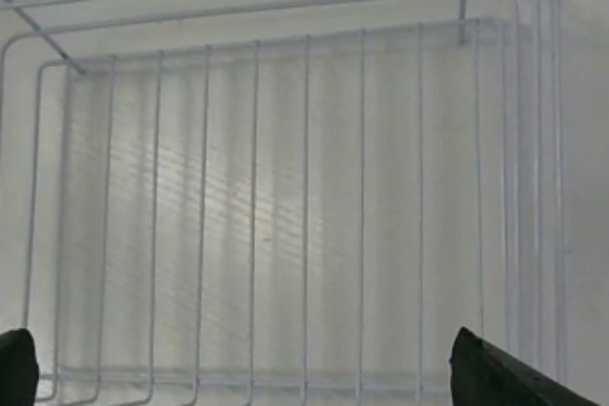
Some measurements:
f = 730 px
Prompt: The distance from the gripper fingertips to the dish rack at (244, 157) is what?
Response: About 29.0 cm.

